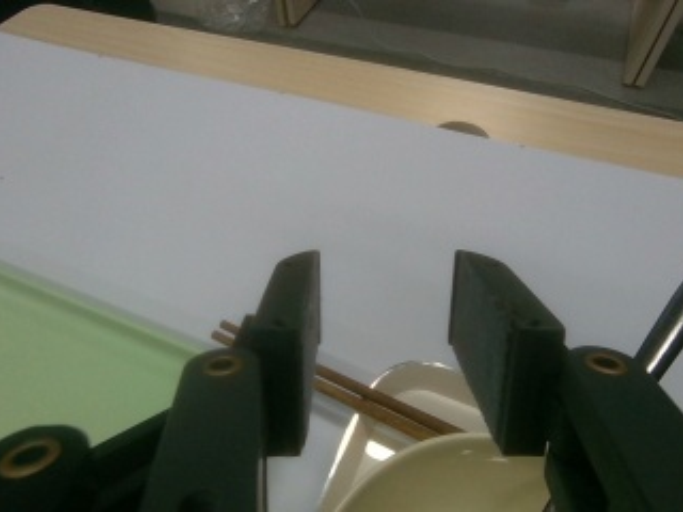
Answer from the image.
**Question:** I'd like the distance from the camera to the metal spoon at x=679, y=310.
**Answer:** around 136mm

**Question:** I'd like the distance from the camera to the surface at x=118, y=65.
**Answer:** around 435mm

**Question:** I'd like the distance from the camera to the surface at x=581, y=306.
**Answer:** around 264mm

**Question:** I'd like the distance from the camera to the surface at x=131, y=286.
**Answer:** around 289mm

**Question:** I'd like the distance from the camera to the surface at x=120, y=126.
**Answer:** around 381mm

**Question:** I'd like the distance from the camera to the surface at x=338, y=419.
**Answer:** around 236mm

